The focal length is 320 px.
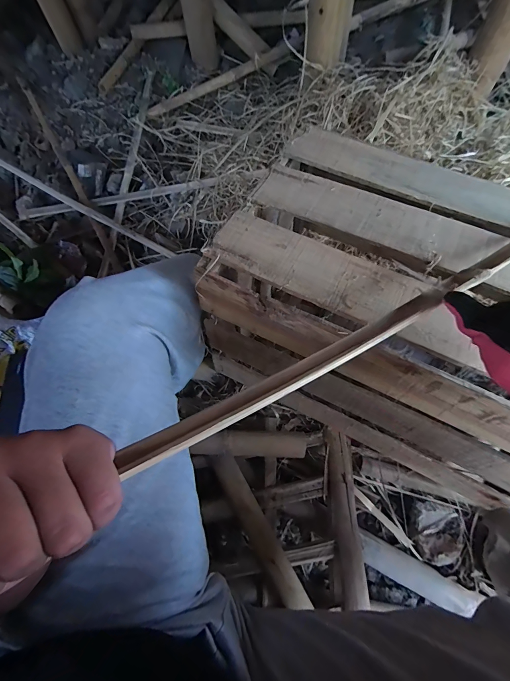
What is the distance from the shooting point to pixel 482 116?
87.0 centimetres

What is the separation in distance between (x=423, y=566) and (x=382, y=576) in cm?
8.0

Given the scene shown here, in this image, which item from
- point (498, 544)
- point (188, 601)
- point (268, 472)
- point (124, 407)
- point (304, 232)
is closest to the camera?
point (124, 407)

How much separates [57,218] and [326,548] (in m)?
1.07

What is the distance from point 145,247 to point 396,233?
0.69m

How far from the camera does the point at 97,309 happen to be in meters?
0.30

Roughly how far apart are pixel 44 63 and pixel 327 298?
152.6 centimetres

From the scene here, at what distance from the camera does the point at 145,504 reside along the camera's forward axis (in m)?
0.33

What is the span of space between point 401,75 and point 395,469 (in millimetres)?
972

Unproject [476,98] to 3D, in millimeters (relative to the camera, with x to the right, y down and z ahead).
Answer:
(601, -656, 870)

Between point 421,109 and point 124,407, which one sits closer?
point 124,407

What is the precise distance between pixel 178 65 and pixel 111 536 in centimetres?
146.1

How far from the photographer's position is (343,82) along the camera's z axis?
2.792 feet

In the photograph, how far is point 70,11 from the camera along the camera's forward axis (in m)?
1.10

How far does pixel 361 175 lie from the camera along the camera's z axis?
19.15 inches

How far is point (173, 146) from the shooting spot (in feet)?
3.45

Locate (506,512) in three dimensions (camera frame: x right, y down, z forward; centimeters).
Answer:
(35.9, 24.5, 45.6)

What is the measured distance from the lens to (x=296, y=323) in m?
0.39

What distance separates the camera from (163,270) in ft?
1.50

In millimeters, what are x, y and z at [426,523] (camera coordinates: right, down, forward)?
(332, 353, 619)

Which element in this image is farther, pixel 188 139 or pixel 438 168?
pixel 188 139

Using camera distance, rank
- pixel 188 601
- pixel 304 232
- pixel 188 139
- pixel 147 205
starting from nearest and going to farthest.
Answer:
pixel 188 601 → pixel 304 232 → pixel 147 205 → pixel 188 139

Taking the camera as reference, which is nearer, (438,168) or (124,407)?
(124,407)
